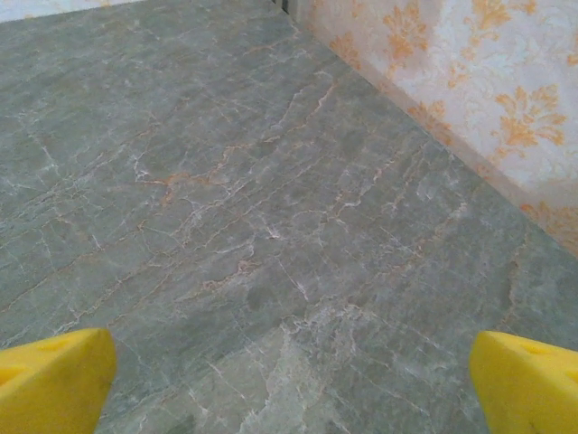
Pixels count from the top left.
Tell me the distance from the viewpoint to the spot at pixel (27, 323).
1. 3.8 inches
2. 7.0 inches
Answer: 2
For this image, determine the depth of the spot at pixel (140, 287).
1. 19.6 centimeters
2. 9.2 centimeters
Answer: 1
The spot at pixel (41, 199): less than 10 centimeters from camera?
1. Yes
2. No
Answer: 2
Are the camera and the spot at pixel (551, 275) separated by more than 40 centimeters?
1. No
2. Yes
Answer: 1
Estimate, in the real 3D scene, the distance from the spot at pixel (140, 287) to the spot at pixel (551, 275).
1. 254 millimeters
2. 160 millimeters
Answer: 1
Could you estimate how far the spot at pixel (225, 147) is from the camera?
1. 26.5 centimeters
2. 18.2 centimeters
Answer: 1
